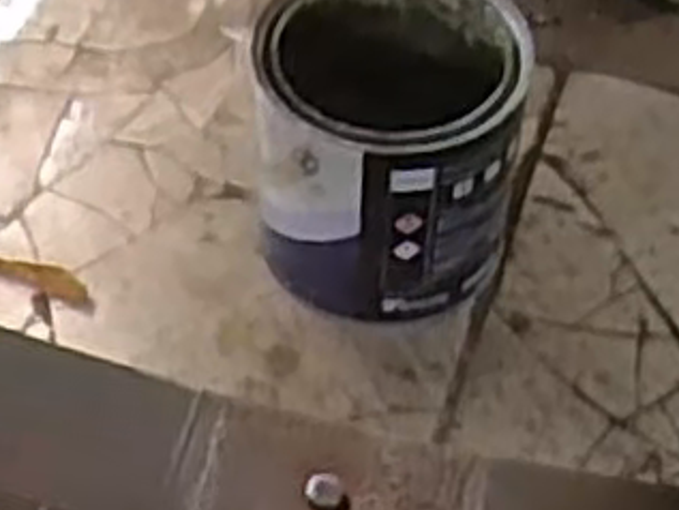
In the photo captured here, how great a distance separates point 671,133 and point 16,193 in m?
0.41

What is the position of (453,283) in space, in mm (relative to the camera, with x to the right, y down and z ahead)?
(65, 17, 818)

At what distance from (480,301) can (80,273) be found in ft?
0.78

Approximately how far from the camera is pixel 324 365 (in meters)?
0.81

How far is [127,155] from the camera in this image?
89.9cm

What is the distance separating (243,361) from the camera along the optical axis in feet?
2.68

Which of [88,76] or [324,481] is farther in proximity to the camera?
[88,76]

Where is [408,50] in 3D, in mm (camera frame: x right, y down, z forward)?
(40, -118, 831)

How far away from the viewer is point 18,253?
0.85 metres

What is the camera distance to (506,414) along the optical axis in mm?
795

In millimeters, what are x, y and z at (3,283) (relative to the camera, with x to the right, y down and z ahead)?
(-199, 17, 843)

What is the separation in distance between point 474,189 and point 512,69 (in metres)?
0.07

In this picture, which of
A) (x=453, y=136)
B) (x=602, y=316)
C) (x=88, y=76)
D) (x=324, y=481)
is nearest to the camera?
(x=324, y=481)

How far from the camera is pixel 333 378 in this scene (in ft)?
2.65

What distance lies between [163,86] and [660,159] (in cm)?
32.2

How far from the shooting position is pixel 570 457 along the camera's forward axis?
2.559ft

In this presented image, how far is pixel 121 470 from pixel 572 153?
488 millimetres

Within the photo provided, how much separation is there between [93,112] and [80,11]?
9.4 centimetres

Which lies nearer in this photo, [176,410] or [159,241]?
[176,410]

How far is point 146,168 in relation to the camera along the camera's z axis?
89.3 centimetres

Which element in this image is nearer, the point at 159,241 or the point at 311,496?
the point at 311,496

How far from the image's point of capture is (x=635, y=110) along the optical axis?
918mm

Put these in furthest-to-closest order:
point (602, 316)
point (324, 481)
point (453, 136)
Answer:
point (602, 316) > point (453, 136) > point (324, 481)
